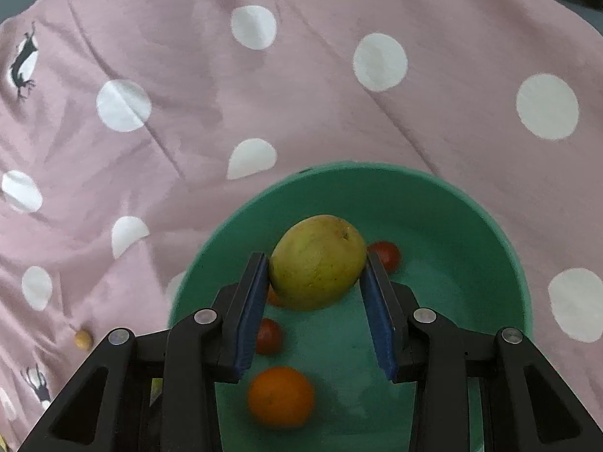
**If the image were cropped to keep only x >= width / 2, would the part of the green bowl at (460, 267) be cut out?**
no

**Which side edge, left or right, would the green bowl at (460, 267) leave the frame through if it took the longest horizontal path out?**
left

